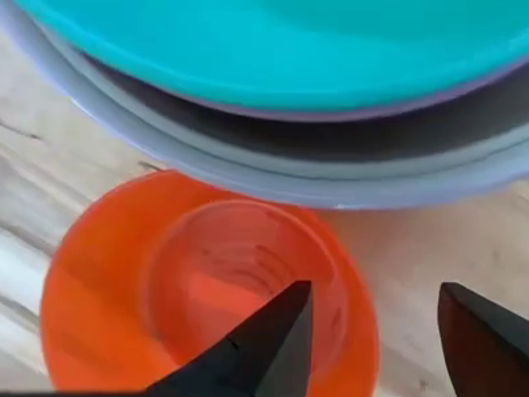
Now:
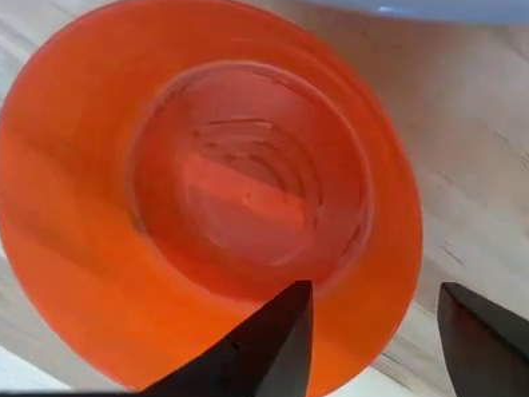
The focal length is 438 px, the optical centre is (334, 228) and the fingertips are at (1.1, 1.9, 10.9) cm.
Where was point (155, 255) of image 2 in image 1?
[163, 357]
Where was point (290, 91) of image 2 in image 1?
[274, 219]
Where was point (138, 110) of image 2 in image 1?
[154, 241]
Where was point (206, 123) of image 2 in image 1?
[207, 248]
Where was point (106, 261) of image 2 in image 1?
[123, 365]
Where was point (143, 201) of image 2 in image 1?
[154, 312]
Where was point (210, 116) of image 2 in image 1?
[210, 243]
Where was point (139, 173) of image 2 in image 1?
[152, 289]
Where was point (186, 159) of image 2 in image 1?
[191, 277]
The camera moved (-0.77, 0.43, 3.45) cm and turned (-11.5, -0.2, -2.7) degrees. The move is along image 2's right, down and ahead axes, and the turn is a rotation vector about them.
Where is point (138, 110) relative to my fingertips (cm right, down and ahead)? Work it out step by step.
Same point in image 1: (154, 241)
Lens distortion: small
Without the rotation = (154, 241) rotated by (11.5, 0.2, 2.7) degrees = (155, 144)
Disparity in y = 144 − 110 = 34 px
Pixels from centre = 144 − 228 = -84 px
Depth = (focal length × move down − pixels from centre × move ahead) / disparity = (438 × 0.43 − (-84) × 3.45) / 34 = (188.34 − (-289.8)) / 34 = 478.14 / 34 = 14.1 cm
Right of the camera = (x − centre x) × depth / focal length = (138 − 334) × 14.1 / 438 = -6.3 cm
Down from the camera = (y − centre y) × depth / focal length = (110 − 228) × 14.1 / 438 = -3.8 cm
From the fingertips = (right, down, depth) − fingertips = (-6.3, -3.8, 14.1) − (1.1, 1.9, 10.9) = (-7.4, -5.7, 3.2) cm
Is that point where the fingertips would close? no
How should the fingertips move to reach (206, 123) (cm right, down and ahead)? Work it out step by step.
Same point in image 1: (207, 248)
Lens distortion: small
Without the rotation = (207, 248) rotated by (11.5, 0.2, 2.7) degrees = (208, 153)
Disparity in y = 153 − 123 = 30 px
Pixels from centre = 153 − 228 = -75 px
Depth = (focal length × move down − pixels from centre × move ahead) / disparity = (438 × 0.43 − (-75) × 3.45) / 30 = (188.34 − (-258.75)) / 30 = 447.09 / 30 = 14.9 cm
Right of the camera = (x − centre x) × depth / focal length = (206 − 334) × 14.9 / 438 = -4.4 cm
Down from the camera = (y − centre y) × depth / focal length = (123 − 228) × 14.9 / 438 = -3.6 cm
From the fingertips = (right, down, depth) − fingertips = (-4.4, -3.6, 14.9) − (1.1, 1.9, 10.9) = (-5.5, -5.5, 4.0) cm
Is that point where the fingertips would close? no
